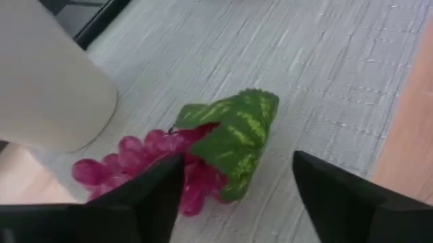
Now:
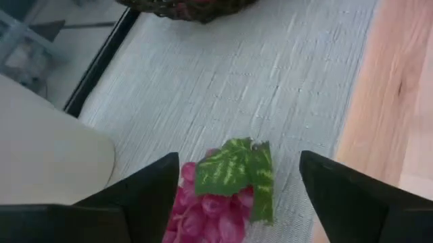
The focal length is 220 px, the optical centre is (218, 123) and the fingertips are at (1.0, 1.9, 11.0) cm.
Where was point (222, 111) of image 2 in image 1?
[253, 56]
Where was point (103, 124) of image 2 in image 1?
[109, 67]
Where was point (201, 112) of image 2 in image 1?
[228, 57]
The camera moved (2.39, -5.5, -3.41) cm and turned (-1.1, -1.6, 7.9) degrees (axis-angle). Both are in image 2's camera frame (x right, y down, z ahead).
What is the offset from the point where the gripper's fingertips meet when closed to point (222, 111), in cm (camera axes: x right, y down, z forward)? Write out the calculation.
In image 1: (253, 56)
Lens distortion: small
With the camera's turn undone = (253, 56) rotated by (1.1, 1.6, -7.9) degrees = (250, 46)
Shift in y = 46 - 111 = -65 px
Pixels from centre = 46 - 123 = -77 px
Depth = (focal length · move down - pixels from centre · move ahead) / shift = (220 · (-5.5) - (-77) · (-3.41)) / (-65) = (-1210 - 262.57) / (-65) = -1472.57 / (-65) = 22.7 cm
Right of the camera = (x - centre x) · depth / focal length = (222 - 218) · 22.7 / 220 = 0.4 cm
Down from the camera = (y - centre y) · depth / focal length = (111 - 123) · 22.7 / 220 = -1.2 cm
Offset = (right, down, depth) - fingertips = (0.4, -1.2, 22.7) - (1.0, 1.9, 11.0) = (-0.6, -3.1, 11.7) cm
Is that point where the fingertips would close? no
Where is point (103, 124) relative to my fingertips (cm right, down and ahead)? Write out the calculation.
In image 1: (109, 67)
Lens distortion: small
With the camera's turn undone = (109, 67) rotated by (1.1, 1.6, -7.9) degrees = (109, 78)
Shift in y = 78 - 124 = -46 px
Pixels from centre = 78 - 123 = -45 px
Depth = (focal length · move down - pixels from centre · move ahead) / shift = (220 · (-5.5) - (-45) · (-3.41)) / (-46) = (-1210 - 153.45) / (-46) = -1363.45 / (-46) = 29.6 cm
Right of the camera = (x - centre x) · depth / focal length = (103 - 218) · 29.6 / 220 = -15.5 cm
Down from the camera = (y - centre y) · depth / focal length = (124 - 123) · 29.6 / 220 = 0.1 cm
Offset = (right, down, depth) - fingertips = (-15.5, 0.1, 29.6) - (1.0, 1.9, 11.0) = (-16.5, -1.8, 18.6) cm
Is that point where the fingertips would close? no
